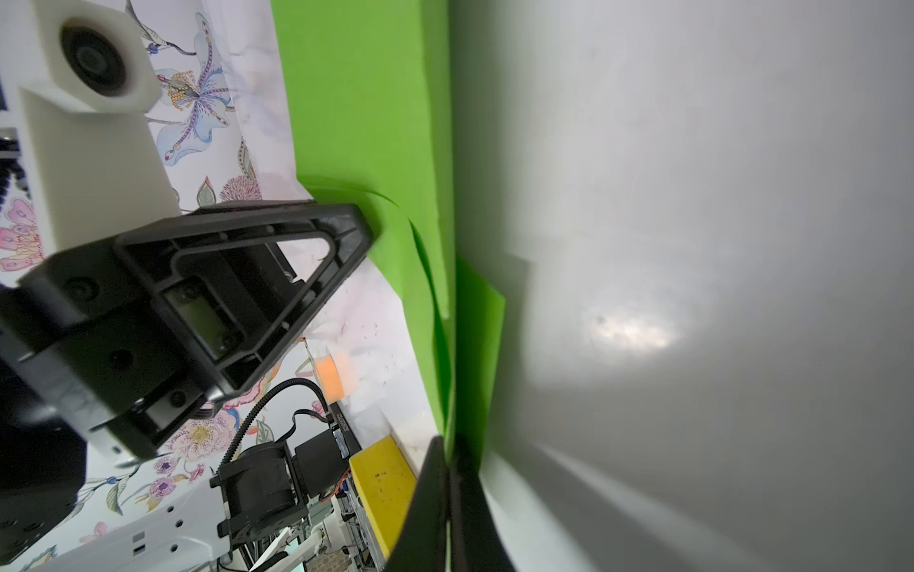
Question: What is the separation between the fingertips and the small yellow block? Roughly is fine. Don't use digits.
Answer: Thirteen centimetres.

